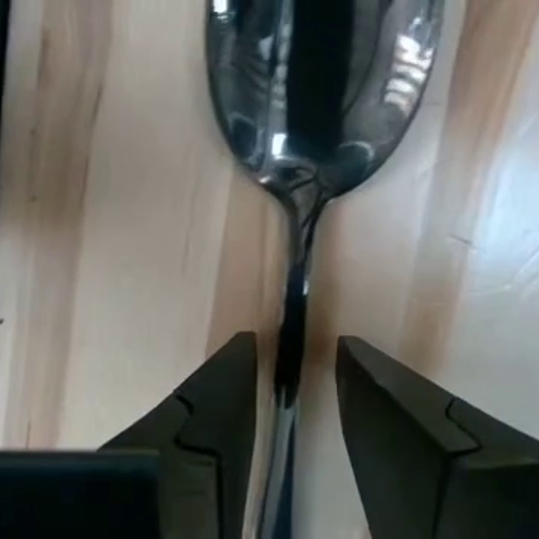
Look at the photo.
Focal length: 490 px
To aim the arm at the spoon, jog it 0.002 meters to the right and 0.061 meters up.
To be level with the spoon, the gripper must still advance 0.006 meters.
